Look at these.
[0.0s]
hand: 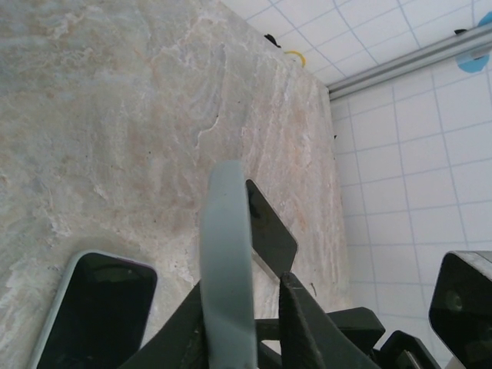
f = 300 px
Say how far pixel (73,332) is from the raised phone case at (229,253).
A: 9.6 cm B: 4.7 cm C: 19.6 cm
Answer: C
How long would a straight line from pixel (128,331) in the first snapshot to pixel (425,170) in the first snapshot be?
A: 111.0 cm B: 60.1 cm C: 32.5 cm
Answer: B
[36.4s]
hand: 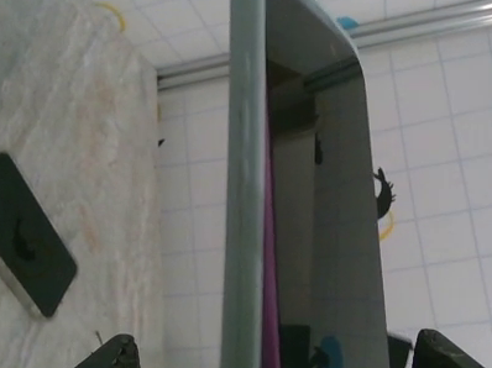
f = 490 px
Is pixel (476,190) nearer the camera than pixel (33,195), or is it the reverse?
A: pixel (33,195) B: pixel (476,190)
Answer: A
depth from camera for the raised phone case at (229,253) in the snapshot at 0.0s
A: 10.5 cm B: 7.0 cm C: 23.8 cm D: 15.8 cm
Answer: B
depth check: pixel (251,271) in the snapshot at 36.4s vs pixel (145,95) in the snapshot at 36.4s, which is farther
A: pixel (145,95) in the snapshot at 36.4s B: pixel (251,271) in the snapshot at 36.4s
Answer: A
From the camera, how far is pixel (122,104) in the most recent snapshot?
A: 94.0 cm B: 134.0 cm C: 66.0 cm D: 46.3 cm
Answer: C
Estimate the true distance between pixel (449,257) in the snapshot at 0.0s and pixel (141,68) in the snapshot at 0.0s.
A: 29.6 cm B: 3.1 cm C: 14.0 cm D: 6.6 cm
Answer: A
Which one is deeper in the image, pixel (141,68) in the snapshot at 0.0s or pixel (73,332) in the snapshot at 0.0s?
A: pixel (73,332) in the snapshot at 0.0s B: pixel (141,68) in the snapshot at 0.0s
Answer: B
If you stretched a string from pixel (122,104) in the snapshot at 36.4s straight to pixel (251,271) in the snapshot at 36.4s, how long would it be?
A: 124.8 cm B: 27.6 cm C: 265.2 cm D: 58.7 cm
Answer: D
